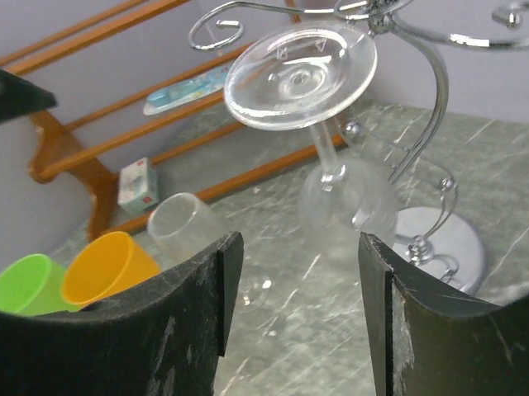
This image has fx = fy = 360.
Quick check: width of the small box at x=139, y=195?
7.1 cm.
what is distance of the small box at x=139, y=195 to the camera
63.1 cm.
